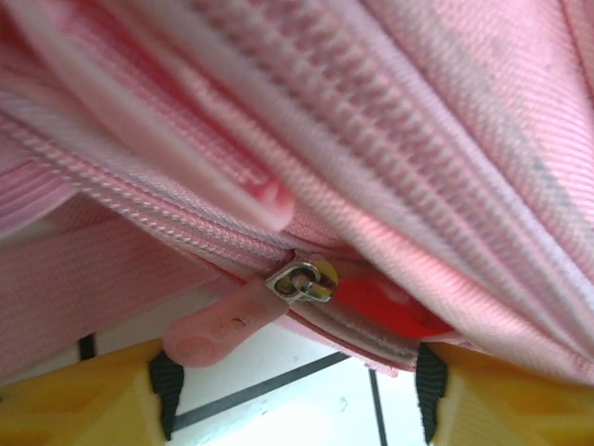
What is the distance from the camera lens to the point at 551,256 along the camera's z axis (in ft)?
0.20

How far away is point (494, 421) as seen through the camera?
2.38 inches

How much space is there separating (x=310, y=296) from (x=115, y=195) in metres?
0.04

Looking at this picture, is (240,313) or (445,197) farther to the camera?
(240,313)

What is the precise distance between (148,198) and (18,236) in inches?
1.70

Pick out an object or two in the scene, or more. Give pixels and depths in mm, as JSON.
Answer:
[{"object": "metal zipper slider", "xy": [300, 281], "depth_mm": 83}]

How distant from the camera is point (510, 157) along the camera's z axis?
0.06 m

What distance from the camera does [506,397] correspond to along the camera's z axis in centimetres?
6.7

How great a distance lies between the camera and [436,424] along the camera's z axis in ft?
0.27

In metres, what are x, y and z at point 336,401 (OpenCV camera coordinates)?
(0.015, 0.066, 0.139)

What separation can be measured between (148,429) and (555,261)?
8.0 cm

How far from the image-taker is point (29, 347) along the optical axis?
0.09 metres

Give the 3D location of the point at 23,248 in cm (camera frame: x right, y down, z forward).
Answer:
(-6.5, 0.6, 8.8)

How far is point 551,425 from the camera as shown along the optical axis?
59 mm

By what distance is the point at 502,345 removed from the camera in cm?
6.8

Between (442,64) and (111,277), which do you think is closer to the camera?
(442,64)
